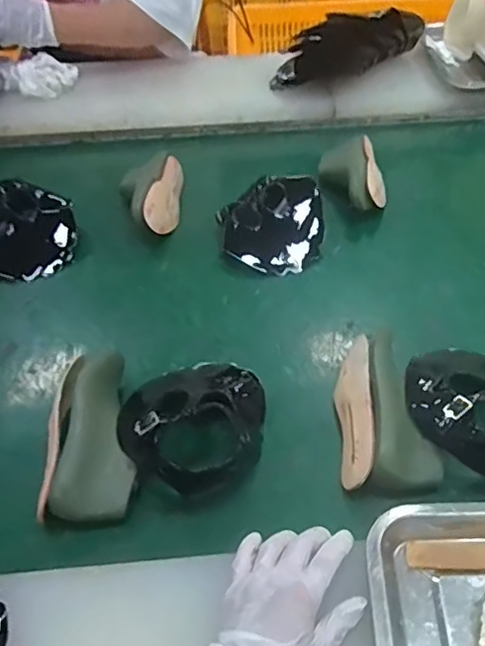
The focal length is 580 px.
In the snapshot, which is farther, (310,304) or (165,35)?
(165,35)

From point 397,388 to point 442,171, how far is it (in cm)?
55.7

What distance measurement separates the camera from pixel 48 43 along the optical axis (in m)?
1.153

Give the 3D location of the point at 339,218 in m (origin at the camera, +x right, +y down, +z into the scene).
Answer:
(0.148, -0.155, 0.890)

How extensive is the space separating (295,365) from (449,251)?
1.037 feet

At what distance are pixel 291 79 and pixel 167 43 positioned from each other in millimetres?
293

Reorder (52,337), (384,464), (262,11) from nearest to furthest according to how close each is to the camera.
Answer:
1. (384,464)
2. (52,337)
3. (262,11)

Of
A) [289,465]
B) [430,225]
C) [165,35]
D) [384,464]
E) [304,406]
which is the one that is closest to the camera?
[384,464]

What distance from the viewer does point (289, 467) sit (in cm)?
58.4

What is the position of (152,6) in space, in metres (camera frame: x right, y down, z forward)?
(-0.157, -0.573, 1.160)

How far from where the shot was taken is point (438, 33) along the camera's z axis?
3.933 feet

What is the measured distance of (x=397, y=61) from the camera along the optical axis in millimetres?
1119

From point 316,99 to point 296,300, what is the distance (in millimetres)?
505

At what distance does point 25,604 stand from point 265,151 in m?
0.882

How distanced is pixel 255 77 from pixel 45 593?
3.190 feet

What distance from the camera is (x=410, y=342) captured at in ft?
2.311

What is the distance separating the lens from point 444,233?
867 millimetres

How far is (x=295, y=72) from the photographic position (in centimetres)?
115.7

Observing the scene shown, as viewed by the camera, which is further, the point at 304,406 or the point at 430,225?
the point at 430,225

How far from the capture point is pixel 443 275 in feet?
2.612

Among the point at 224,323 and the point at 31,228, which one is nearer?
the point at 224,323

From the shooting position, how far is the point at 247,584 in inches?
16.57

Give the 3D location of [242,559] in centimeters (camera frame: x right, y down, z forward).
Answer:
(0.1, 18.9, 44.9)
